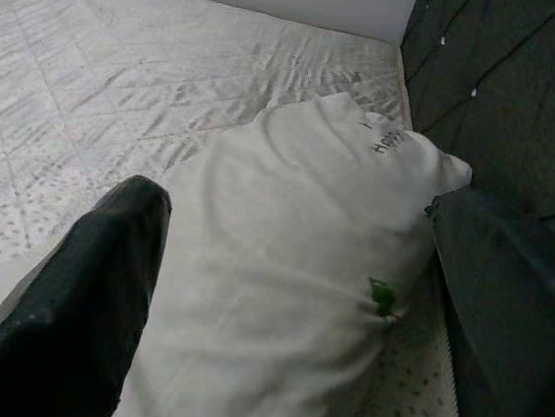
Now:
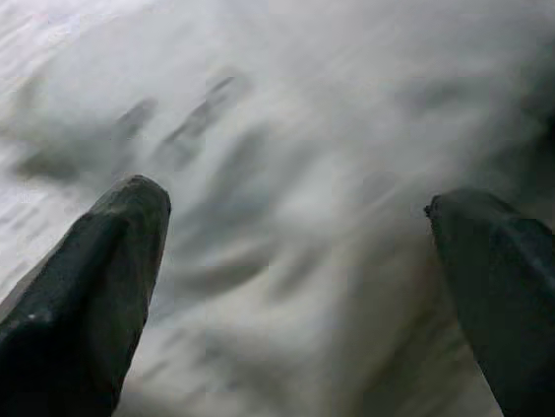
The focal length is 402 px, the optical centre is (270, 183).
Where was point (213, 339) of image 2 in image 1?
out of view
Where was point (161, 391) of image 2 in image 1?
out of view
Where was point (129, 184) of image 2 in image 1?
on the gripper
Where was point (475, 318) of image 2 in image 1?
on the gripper
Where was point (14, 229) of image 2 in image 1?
out of view
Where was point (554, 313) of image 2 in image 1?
on the gripper
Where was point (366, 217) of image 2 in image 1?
out of view
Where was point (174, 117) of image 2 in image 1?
hidden
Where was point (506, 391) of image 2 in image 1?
on the gripper
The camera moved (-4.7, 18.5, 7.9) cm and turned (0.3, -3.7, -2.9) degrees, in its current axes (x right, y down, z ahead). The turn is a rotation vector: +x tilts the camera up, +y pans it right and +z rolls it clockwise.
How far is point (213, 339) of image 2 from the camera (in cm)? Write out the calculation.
In image 1: out of view, so can't triangulate
Estimated depth ≈ 23.5 cm
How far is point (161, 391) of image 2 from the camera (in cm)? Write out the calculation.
In image 1: out of view, so can't triangulate
Estimated depth ≈ 22.4 cm
